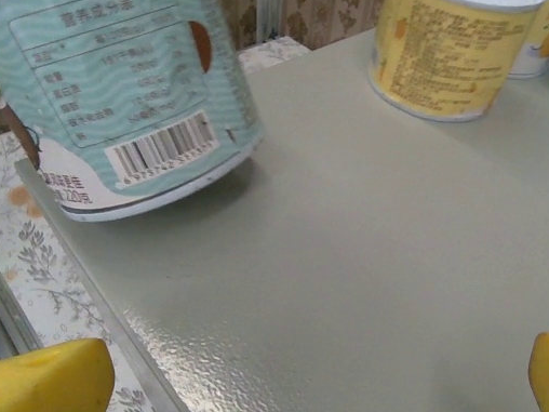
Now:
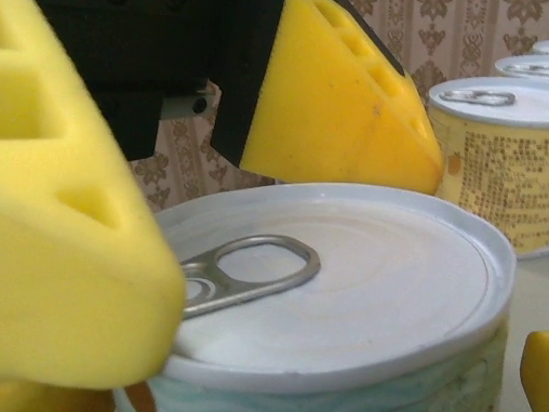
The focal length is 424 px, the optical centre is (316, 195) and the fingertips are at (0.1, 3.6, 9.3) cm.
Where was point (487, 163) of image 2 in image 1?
[426, 33]
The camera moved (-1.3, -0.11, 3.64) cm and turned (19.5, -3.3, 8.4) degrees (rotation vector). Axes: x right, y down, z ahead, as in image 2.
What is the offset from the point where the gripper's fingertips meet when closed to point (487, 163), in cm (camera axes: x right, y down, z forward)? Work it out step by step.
In image 1: (426, 33)
Lens distortion: small
Corrected for the turn = (426, 33) rotated by (-19.5, 3.3, -8.4) degrees = (430, 168)
Parallax in x = 430 - 487 = -57 px
Pixels from centre = 430 - 316 = 114 px
Depth = (focal length × move right - pixels from centre × move ahead) / parallax = (424 × (-1.3) - 114 × 3.64) / (-57) = (-551.2 - 414.96) / (-57) = -966.16 / (-57) = 17.0 cm
Right of the camera = (x - centre x) × depth / focal length = (487 - 316) × 17.0 / 424 = 6.9 cm
Down from the camera = (y - centre y) × depth / focal length = (163 - 195) × 17.0 / 424 = -1.3 cm
Offset = (right, down, depth) - fingertips = (6.9, -1.3, 17.0) - (0.1, 3.6, 9.3) = (6.8, -4.9, 7.7) cm
Would the fingertips close on that exact spot? no
